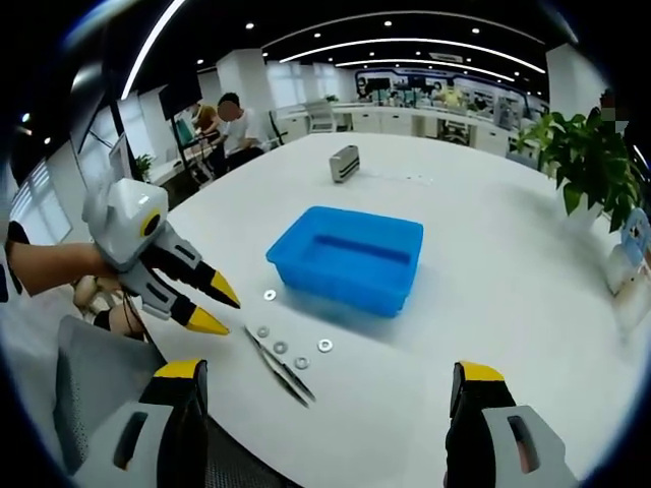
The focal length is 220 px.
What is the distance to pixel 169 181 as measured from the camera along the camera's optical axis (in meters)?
1.801

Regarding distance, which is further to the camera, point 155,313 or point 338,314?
point 338,314

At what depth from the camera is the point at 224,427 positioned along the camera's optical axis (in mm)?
149

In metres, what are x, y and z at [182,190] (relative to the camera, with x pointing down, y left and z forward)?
(-0.787, 1.673, 1.974)

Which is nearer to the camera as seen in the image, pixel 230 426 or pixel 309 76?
pixel 230 426

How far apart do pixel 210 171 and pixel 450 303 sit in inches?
95.62

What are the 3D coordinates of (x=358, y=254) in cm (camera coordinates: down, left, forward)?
(-0.6, -4.3, 30.5)

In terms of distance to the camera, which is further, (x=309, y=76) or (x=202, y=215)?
(x=309, y=76)

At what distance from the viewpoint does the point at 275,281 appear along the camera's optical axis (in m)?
0.293

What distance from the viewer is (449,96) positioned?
9.795ft

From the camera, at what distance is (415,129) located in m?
2.203

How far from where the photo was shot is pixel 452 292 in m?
0.238

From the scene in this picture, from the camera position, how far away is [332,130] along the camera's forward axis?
242.0 cm

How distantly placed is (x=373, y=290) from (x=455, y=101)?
4.967 meters

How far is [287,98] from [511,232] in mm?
5223

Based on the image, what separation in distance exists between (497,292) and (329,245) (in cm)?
25.9

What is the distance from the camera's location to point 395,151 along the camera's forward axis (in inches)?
26.72

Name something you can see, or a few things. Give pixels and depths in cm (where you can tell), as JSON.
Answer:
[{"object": "blue container", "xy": [346, 255], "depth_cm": 30.7}, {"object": "potted plant", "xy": [590, 153]}]
